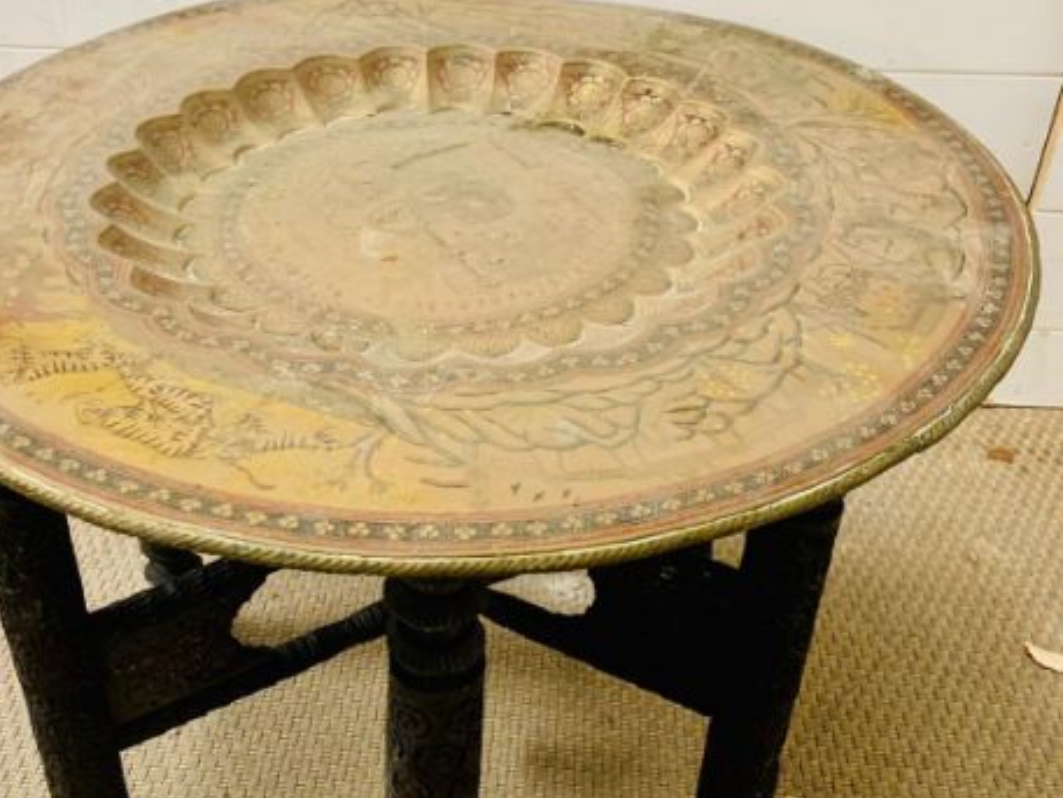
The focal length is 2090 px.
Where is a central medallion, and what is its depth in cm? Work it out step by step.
Pixel: (441, 213)
Endpoints: (99, 234), (798, 192)
Size in pixels = √((798 − 99)² + (234 − 192)²) = 700 px
Physical size ≈ 38.5 cm
Depth = focal length × physical size ÷ size in pixels = 2090 × 38.5 ÷ 700 = 115.0 cm
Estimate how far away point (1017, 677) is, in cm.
145.1
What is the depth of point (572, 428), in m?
0.958
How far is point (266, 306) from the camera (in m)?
1.065
